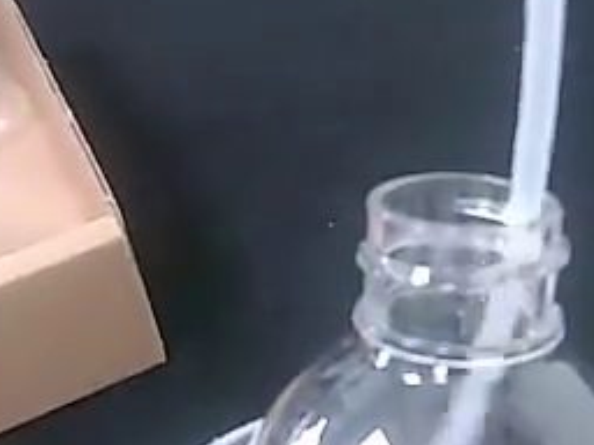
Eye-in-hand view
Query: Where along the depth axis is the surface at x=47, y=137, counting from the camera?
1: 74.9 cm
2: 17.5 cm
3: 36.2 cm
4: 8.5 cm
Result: 3
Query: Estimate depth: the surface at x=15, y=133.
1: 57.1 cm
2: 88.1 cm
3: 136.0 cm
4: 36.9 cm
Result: 4
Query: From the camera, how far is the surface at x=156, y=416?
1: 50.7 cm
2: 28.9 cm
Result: 2
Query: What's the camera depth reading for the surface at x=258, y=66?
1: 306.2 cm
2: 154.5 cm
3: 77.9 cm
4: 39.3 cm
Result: 4
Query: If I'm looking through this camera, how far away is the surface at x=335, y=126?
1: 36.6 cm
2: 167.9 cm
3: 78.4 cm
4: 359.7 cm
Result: 1
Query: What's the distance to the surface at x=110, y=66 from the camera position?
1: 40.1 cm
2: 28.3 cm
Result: 1
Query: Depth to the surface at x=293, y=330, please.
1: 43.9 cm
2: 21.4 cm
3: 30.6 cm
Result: 3
